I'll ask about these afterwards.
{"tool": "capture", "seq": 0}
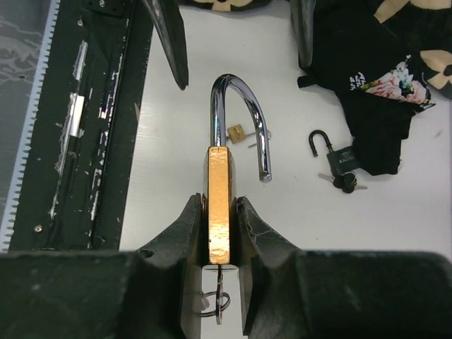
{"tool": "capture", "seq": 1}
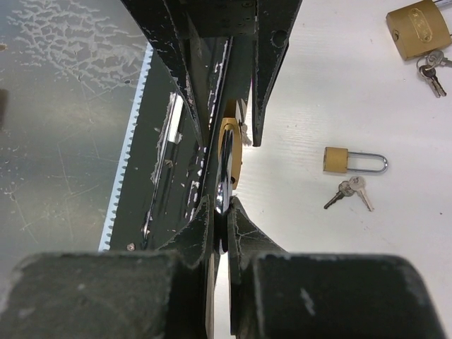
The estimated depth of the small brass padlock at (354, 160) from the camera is 33.6 cm.
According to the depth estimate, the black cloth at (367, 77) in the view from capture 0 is 50.9 cm from the camera.
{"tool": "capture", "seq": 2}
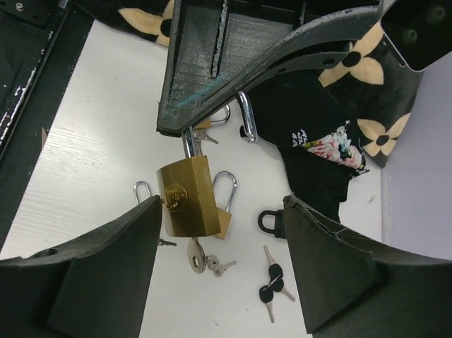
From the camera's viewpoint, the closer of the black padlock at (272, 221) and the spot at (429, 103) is the black padlock at (272, 221).
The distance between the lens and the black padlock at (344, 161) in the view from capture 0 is 54.1 cm.
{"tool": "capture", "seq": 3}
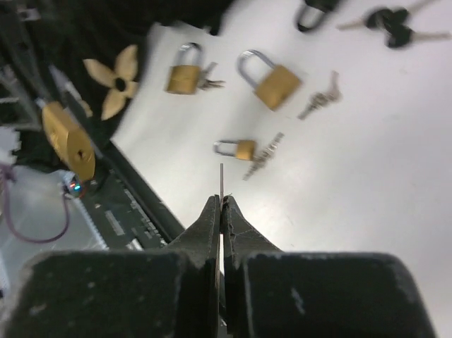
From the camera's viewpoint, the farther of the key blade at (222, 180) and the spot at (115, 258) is the key blade at (222, 180).
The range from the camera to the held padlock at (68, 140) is 18.4 cm.
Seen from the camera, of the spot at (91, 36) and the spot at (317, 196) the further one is the spot at (91, 36).
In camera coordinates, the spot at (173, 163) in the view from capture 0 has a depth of 48.8 cm.
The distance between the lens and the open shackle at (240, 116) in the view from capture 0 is 52.8 cm.
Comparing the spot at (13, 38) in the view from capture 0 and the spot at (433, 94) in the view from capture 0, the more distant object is the spot at (433, 94) in the view from capture 0.
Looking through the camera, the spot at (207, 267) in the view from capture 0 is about 6.4 cm away.
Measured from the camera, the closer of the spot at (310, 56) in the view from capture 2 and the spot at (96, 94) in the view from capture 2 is the spot at (310, 56) in the view from capture 2.
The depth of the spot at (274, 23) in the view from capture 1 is 12.7 cm.
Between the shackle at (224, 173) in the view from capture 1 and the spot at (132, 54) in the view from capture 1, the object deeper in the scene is the spot at (132, 54) in the view from capture 1.
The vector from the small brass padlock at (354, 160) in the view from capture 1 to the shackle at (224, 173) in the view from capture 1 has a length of 25.6 cm.
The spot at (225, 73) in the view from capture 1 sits 39.4 cm from the camera.
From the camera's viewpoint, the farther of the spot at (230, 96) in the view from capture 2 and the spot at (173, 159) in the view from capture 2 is the spot at (173, 159) in the view from capture 2.
